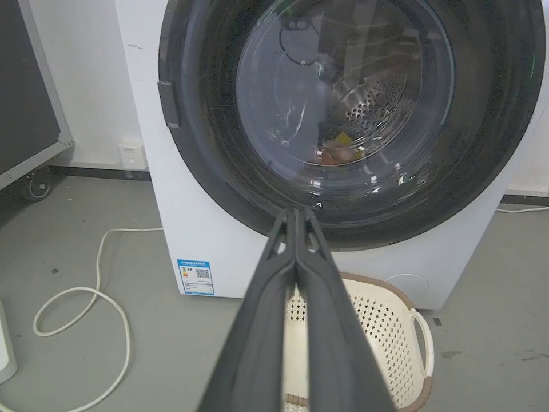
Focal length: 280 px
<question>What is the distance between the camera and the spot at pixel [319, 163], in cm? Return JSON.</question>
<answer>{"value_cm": 48.3}</answer>
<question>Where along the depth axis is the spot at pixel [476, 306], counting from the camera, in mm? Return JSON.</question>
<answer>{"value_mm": 654}</answer>
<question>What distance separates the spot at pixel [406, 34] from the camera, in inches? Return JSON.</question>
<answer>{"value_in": 13.9}</answer>
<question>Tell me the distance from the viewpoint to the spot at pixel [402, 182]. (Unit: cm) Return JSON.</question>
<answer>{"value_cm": 44.1}</answer>
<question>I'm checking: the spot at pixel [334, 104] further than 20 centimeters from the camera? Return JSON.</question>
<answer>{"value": true}</answer>
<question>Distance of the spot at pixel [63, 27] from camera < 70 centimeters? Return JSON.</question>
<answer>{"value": false}</answer>
